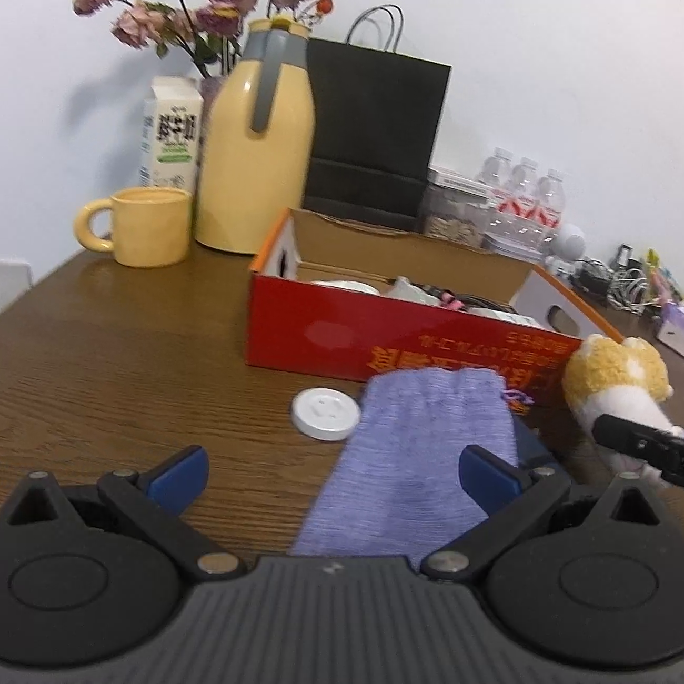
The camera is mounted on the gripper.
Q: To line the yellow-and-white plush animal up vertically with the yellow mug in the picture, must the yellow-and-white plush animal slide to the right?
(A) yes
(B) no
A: B
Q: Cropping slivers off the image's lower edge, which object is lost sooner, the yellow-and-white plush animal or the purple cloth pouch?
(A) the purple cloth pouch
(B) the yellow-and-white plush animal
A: A
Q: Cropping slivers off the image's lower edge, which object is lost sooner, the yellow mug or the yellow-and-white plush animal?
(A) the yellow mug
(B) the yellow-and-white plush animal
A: B
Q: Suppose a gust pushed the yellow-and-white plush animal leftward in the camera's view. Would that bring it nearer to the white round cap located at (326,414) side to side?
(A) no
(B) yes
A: B
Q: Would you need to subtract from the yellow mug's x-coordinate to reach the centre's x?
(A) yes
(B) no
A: B
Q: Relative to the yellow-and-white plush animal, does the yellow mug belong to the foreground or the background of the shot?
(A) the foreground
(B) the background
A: B
